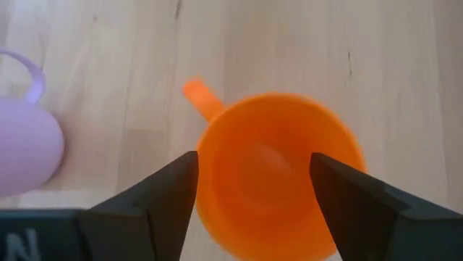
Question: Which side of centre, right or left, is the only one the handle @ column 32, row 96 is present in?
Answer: left

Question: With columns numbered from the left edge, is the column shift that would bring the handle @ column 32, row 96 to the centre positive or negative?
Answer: positive

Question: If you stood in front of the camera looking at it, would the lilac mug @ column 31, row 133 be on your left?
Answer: no

